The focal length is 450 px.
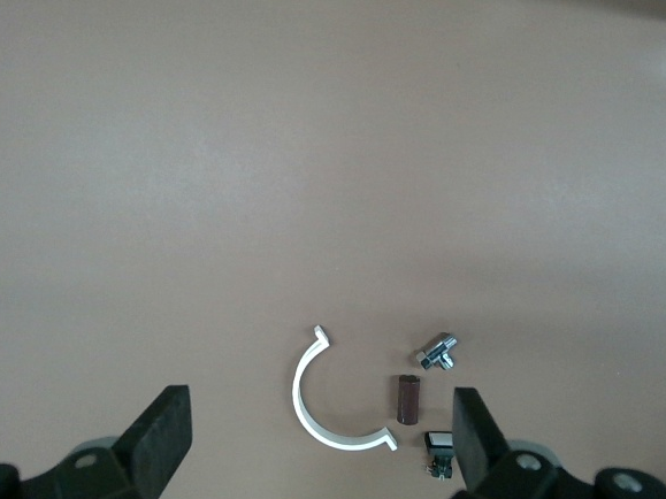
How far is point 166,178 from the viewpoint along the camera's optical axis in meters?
0.603

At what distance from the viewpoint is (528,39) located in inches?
22.90

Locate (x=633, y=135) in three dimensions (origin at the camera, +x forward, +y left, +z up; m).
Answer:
(0.590, -0.413, 0.157)

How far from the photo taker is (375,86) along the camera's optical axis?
590 millimetres

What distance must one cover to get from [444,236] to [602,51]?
1.079 ft

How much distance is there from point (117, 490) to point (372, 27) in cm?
60.7

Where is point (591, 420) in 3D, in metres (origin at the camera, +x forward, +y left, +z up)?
(0.624, -0.371, -0.245)

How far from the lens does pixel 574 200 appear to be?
59.9cm

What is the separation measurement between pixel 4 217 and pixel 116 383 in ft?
0.885

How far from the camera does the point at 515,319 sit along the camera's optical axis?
2.011 feet

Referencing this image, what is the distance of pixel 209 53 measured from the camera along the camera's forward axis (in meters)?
0.589

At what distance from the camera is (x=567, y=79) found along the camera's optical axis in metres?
0.585

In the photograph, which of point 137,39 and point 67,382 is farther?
point 67,382

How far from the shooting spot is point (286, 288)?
2.012ft

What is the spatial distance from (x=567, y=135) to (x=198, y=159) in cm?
50.1

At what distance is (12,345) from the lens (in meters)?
0.625

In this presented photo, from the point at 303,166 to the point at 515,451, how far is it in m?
0.522

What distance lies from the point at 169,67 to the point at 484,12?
0.425 m

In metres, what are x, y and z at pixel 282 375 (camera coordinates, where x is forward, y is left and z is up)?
(0.623, 0.070, -0.175)

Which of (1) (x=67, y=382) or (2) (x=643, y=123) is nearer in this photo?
(2) (x=643, y=123)
